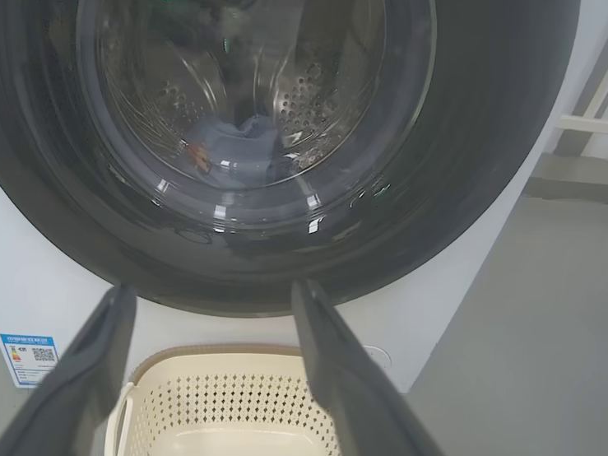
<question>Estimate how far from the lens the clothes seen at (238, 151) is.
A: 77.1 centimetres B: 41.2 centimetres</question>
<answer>B: 41.2 centimetres</answer>
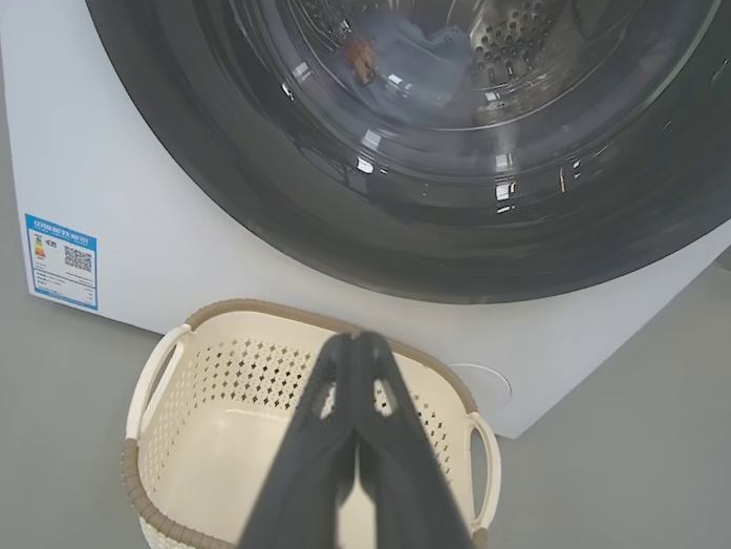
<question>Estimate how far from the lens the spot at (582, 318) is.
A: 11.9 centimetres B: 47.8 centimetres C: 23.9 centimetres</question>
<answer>B: 47.8 centimetres</answer>
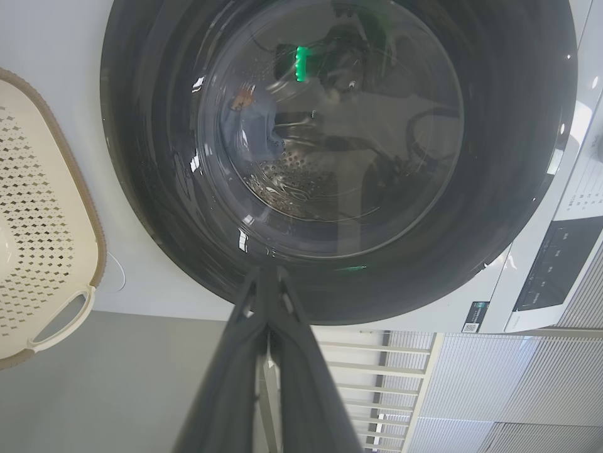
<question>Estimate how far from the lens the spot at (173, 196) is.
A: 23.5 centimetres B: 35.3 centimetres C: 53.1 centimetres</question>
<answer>B: 35.3 centimetres</answer>
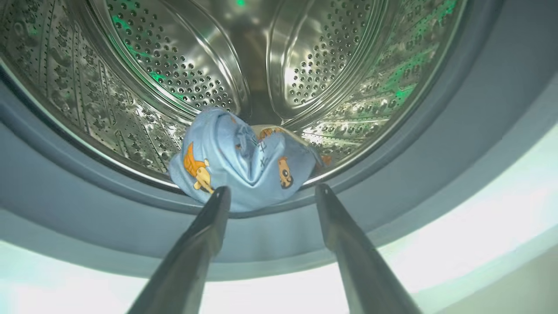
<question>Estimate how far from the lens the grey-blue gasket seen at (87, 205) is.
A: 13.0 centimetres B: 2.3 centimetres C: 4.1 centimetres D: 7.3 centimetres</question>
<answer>A: 13.0 centimetres</answer>
